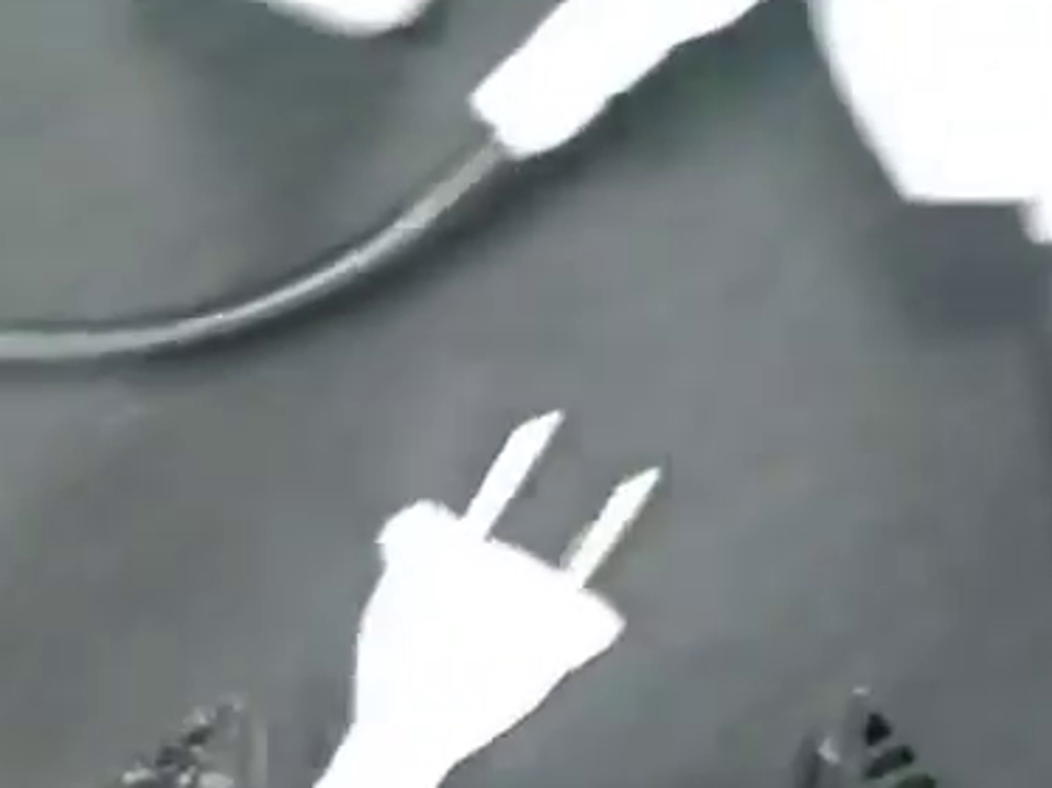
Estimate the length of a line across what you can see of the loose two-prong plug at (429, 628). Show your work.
True size ≈ 2.2 cm
Edges: (380, 578), (518, 719)
Size in the image = √((518 - 380)² + (719 - 578)²) = 197 px
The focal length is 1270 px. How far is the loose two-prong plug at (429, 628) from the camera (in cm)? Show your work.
Depth = focal length · true size / size in the image = 1270 · 2.2 / 197 = 14.2 cm
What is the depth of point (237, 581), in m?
0.132
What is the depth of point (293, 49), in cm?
12.3
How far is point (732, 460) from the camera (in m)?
0.137
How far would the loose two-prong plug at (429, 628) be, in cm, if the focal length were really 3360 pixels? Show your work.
Depth = focal length · true size / size in the image = 3360 · 2.2 / 197 = 37.5 cm
